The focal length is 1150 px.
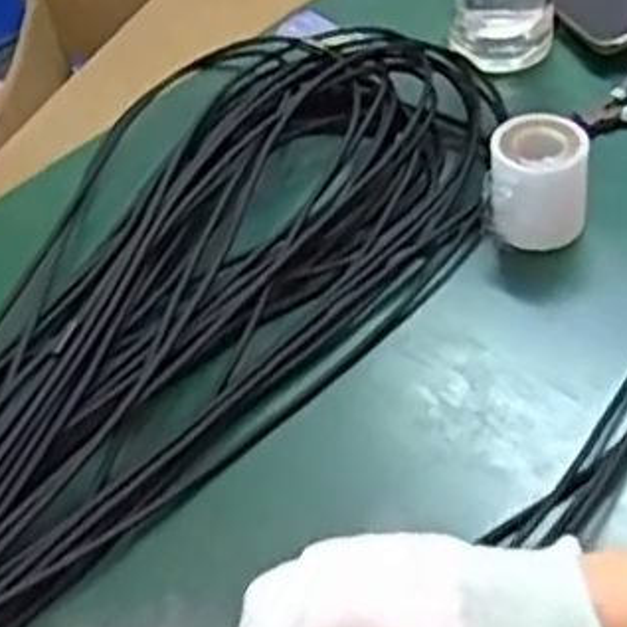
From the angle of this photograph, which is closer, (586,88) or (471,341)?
(471,341)

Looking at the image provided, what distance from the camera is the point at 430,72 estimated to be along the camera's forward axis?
2.113 ft

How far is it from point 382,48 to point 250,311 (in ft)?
0.64

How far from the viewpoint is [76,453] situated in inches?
19.70

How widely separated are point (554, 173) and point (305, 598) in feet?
0.85

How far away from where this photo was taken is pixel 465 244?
0.57 metres

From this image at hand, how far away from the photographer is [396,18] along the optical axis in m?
0.71

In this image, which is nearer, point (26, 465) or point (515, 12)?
point (26, 465)

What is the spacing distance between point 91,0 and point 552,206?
134.5 centimetres

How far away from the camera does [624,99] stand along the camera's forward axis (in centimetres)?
63.4

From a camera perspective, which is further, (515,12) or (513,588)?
(515,12)

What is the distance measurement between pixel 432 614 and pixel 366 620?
19mm

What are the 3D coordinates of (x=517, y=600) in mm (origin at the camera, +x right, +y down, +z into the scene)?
(60, 84, 339)

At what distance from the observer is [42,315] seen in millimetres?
560

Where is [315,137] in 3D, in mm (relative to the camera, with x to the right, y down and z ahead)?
(1, -100, 647)

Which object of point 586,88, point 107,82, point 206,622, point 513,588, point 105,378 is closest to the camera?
point 513,588

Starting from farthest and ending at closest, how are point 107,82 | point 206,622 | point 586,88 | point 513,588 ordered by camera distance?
point 107,82 → point 586,88 → point 206,622 → point 513,588

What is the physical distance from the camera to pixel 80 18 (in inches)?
69.22

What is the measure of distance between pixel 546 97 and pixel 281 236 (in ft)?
0.63

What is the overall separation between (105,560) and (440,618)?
7.03 inches

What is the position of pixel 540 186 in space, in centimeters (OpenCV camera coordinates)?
(10.8, -6.0, 53.8)

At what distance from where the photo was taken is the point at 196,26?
60.34 inches

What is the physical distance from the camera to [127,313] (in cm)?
54.2
